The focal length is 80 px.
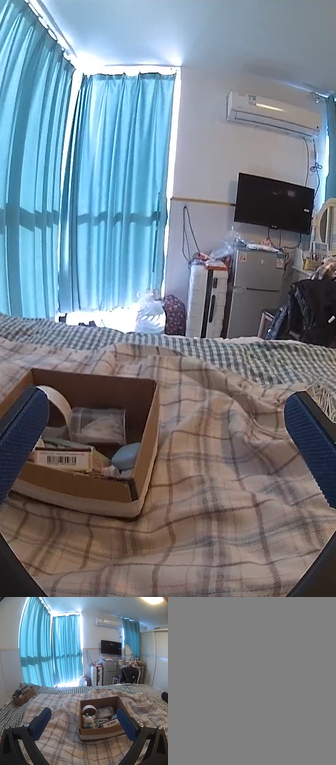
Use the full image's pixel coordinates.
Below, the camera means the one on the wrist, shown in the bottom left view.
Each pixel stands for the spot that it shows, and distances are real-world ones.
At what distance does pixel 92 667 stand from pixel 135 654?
177.4 centimetres

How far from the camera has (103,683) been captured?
2233 mm

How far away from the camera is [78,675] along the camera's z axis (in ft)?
8.574

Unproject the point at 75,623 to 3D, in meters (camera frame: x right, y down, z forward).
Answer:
(-0.266, -1.881, 2.078)

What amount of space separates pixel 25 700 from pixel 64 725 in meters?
0.435

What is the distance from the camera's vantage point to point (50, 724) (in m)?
0.305

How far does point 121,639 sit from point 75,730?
287.4 centimetres

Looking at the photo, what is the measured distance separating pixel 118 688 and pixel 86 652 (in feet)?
6.279

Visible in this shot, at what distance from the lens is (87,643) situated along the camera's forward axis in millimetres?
2241

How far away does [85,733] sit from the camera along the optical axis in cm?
25.0

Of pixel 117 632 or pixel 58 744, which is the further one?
pixel 117 632

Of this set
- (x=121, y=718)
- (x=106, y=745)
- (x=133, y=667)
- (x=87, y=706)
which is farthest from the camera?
(x=133, y=667)

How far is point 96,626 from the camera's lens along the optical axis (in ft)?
6.807

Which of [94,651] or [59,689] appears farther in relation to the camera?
[94,651]

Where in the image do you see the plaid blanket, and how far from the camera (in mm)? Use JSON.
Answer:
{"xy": [63, 736], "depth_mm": 270}

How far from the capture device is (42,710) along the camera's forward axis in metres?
0.408

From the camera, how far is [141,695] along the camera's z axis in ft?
1.643

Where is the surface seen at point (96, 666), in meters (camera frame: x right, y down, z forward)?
(0.324, -0.381, 2.083)
